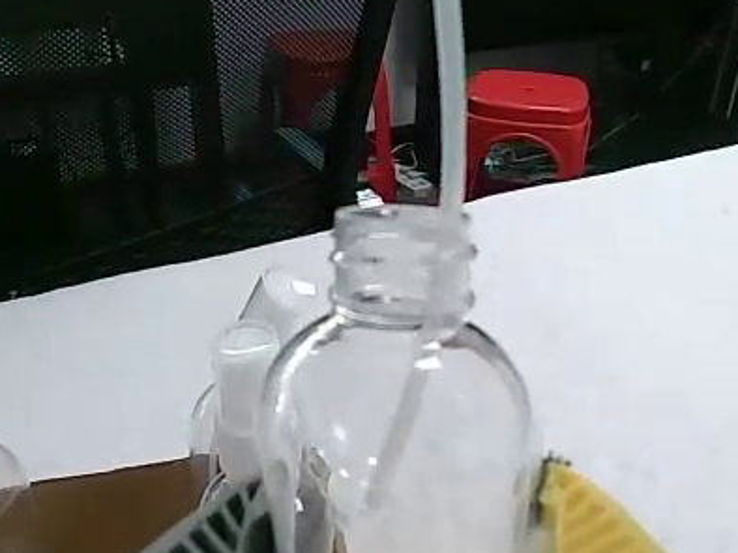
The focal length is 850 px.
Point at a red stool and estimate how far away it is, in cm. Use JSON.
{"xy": [523, 119], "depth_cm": 184.5}
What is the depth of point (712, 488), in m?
0.392
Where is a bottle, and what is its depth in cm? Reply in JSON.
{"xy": [394, 405], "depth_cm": 12.5}
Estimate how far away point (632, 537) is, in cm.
10.9
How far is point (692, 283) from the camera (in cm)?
53.6
